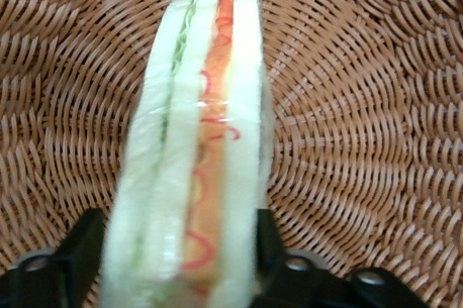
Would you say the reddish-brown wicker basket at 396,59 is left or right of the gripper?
right

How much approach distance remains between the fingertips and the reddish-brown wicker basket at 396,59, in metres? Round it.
0.07 m

